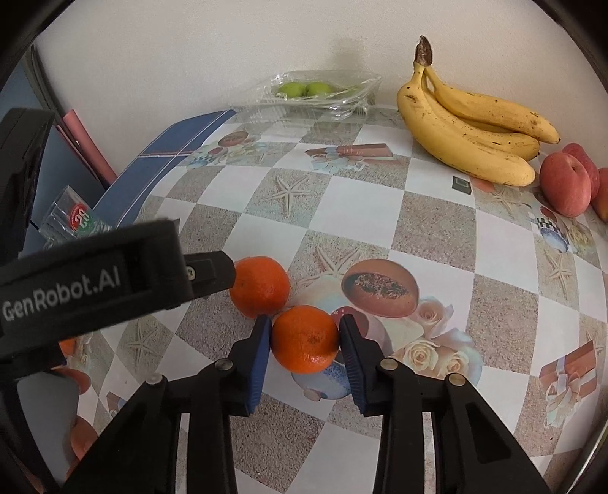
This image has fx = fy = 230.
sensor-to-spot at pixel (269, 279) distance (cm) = 13.2
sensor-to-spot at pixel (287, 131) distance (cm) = 27.2
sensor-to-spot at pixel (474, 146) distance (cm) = 15.3
